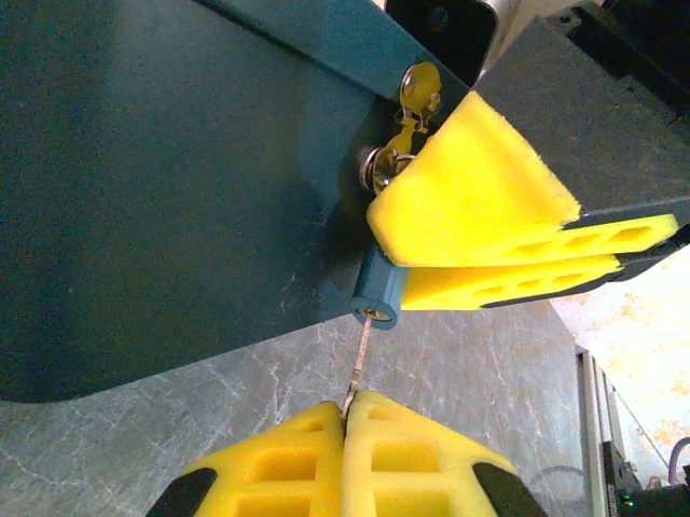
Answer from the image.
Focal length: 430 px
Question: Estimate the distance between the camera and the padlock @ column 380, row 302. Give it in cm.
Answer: 9.0

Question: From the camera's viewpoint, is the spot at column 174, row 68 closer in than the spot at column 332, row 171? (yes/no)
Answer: Yes.

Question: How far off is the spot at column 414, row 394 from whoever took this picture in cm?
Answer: 27.7

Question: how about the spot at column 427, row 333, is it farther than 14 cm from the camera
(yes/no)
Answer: Yes.

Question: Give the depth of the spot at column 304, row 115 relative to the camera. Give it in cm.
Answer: 7.7

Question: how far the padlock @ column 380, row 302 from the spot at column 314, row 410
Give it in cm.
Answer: 2.6

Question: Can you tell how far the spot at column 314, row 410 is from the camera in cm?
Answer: 8.5

